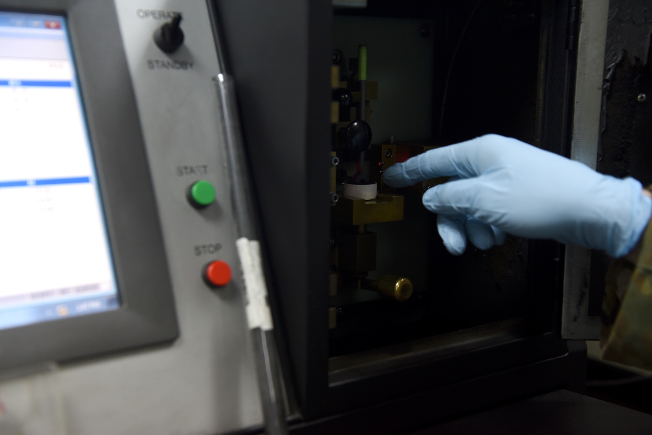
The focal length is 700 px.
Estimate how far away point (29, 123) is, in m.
0.494
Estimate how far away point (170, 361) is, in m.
0.509
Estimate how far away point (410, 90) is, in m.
0.778
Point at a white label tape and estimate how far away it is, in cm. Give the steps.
Position in the image: (254, 284)
Edge pixels: (245, 237), (263, 330)
Span in the image = √((263 - 245)² + (330 - 237)²) = 95 px
Actual span ≈ 6.9 cm
Depth = focal length · actual span / span in the image = 700 · 6.9 / 95 = 50.8 cm
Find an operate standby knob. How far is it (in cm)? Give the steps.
Position in the image: (169, 35)
Edge pixels: (163, 50), (179, 13)
Span in the image = √((179 - 163)² + (50 - 13)²) = 40 px
Actual span ≈ 3.0 cm
Depth = focal length · actual span / span in the image = 700 · 3.0 / 40 = 52.5 cm
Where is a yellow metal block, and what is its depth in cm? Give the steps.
Position in the image: (369, 210)
Edge pixels: (332, 214), (402, 206)
Span in the image = √((402 - 332)² + (214 - 206)²) = 70 px
Actual span ≈ 6.7 cm
Depth = focal length · actual span / span in the image = 700 · 6.7 / 70 = 67.0 cm
